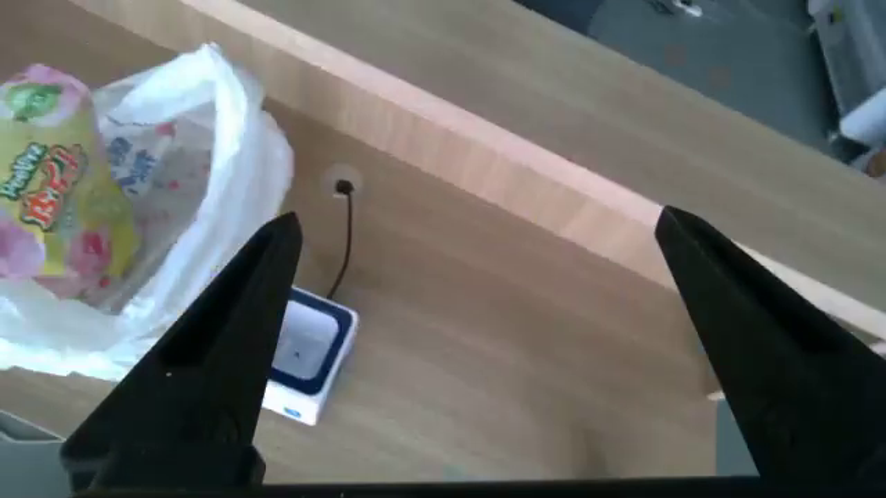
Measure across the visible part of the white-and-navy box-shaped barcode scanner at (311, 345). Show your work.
Actual size ≈ 12.2 cm
Edges: (288, 417), (327, 300)
Apparent size = √((327 - 288)² + (417 - 300)²) = 123 px
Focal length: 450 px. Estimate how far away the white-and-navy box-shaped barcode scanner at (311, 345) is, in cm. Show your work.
Distance from the camera = focal length × actual size / apparent size = 450 × 12.2 / 123 = 44.6 cm
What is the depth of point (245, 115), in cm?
43.8
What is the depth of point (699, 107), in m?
0.474
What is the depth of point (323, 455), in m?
0.450
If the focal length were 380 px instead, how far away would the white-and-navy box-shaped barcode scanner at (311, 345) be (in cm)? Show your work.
Distance from the camera = focal length × actual size / apparent size = 380 × 12.2 / 123 = 37.7 cm
